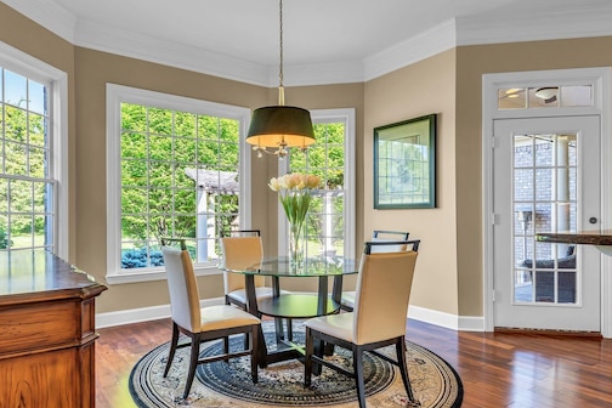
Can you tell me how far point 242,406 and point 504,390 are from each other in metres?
1.64

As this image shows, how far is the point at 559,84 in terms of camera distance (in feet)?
13.4

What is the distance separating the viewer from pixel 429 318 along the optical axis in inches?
173

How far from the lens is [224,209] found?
4.88 meters

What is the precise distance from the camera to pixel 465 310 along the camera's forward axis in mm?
4128

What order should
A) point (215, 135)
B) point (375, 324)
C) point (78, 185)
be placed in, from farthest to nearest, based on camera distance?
point (215, 135) → point (78, 185) → point (375, 324)

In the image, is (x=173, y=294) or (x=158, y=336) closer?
(x=173, y=294)

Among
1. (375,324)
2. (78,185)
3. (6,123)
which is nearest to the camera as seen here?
(375,324)

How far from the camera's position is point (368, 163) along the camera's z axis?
5.00m

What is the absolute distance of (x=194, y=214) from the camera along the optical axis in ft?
15.3

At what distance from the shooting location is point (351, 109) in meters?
5.07

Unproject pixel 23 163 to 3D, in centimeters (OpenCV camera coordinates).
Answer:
(-229, -33, 329)

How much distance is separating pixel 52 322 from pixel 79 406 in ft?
0.79

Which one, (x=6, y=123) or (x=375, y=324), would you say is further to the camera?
(x=6, y=123)

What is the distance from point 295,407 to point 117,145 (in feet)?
9.84

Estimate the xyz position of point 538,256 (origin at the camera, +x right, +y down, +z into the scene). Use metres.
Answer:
(2.12, 0.49, 4.06)

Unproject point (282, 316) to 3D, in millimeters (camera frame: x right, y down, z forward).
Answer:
(-163, 754, 2838)

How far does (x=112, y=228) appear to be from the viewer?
4.03 meters

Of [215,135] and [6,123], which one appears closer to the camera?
[6,123]

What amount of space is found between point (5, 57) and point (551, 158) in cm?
463

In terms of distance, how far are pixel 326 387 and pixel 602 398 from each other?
1.63 metres

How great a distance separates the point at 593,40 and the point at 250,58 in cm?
331

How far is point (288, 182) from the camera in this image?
9.95 feet
